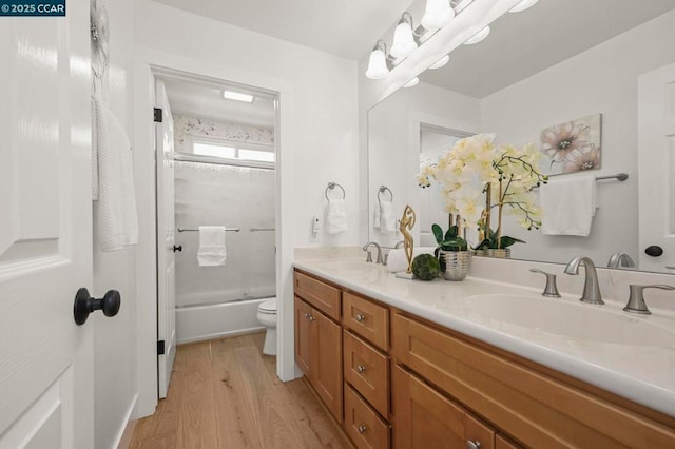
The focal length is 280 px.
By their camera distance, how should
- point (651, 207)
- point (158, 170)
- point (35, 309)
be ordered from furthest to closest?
1. point (158, 170)
2. point (651, 207)
3. point (35, 309)

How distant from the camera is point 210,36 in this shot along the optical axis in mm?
1750

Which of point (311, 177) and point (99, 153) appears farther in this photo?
point (311, 177)

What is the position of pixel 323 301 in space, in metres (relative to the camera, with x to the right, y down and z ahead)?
(-0.08, 0.41, 1.46)

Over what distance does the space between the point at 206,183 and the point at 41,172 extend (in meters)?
2.84

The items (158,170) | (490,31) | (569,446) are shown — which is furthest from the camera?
(158,170)

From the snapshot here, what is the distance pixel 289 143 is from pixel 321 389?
1.53 metres

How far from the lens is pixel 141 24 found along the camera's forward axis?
1589mm

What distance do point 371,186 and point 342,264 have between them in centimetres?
63

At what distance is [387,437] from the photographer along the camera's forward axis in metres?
0.96

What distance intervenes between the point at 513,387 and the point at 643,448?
0.19m

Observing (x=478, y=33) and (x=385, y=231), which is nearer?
(x=478, y=33)

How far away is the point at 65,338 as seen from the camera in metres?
0.46

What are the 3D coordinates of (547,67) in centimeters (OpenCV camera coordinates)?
(79, -59, 104)

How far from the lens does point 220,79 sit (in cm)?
175

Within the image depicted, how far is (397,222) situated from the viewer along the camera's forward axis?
1.89m

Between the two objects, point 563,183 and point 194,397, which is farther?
point 194,397

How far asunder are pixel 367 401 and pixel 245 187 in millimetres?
2686

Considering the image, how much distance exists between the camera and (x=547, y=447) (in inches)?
20.1

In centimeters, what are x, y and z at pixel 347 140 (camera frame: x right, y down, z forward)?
(8, -66, 218)

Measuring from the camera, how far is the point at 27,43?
374mm

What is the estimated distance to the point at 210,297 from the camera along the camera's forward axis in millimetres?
2945

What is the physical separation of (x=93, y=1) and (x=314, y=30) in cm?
127
